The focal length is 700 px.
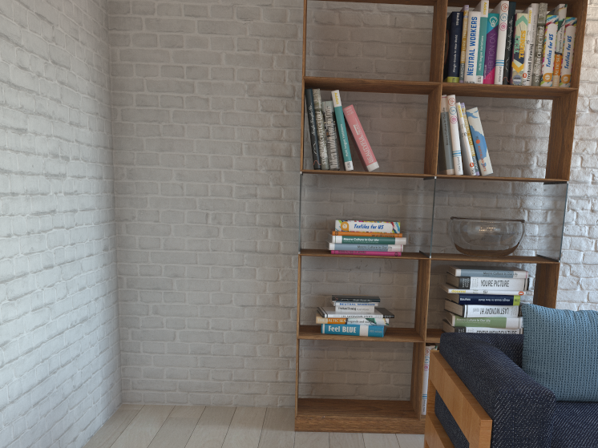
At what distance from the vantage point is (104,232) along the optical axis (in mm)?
3727

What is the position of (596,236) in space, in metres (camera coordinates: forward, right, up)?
(3.88, 1.66, -0.07)

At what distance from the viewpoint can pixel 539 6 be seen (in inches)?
138

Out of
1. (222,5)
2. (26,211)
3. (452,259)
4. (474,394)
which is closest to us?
(474,394)

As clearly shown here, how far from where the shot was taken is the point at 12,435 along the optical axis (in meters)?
2.52

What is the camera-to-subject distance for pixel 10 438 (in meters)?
2.50

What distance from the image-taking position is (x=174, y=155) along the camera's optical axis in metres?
3.92

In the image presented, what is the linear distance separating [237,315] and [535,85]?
195 centimetres

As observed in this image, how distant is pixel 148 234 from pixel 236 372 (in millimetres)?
906

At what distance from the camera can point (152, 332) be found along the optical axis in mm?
3962

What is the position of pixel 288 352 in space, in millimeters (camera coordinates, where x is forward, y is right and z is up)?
(3949, -65, -726)

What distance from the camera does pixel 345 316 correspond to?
358 centimetres

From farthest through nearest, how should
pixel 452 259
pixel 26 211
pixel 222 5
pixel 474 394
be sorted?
pixel 222 5
pixel 452 259
pixel 26 211
pixel 474 394

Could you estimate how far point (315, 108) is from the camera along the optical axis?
357 centimetres

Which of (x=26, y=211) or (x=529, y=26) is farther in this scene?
(x=529, y=26)

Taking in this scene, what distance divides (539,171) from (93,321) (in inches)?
97.9

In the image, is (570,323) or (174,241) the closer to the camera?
(570,323)

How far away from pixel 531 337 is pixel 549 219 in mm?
1060

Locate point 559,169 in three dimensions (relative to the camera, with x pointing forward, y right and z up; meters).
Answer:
(3.58, 1.32, 0.27)

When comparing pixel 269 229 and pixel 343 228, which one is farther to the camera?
pixel 269 229

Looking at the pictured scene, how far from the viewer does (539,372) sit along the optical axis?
276cm

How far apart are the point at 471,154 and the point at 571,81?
0.59 metres

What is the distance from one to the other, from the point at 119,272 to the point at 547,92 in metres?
2.43
